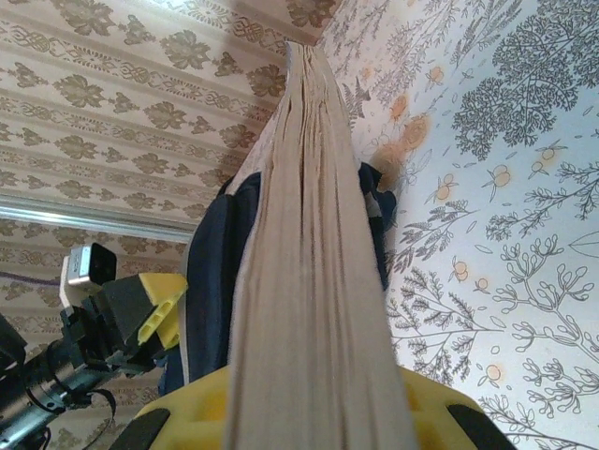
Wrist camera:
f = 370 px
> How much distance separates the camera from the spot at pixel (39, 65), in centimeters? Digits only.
54.3
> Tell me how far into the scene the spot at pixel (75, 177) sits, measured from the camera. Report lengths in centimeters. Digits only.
76.1
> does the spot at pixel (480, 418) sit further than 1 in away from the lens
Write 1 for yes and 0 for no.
1
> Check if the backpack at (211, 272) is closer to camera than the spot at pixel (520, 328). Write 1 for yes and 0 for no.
0
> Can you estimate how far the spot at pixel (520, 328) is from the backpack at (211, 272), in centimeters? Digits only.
24.2
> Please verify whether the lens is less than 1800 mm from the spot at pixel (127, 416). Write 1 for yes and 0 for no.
1
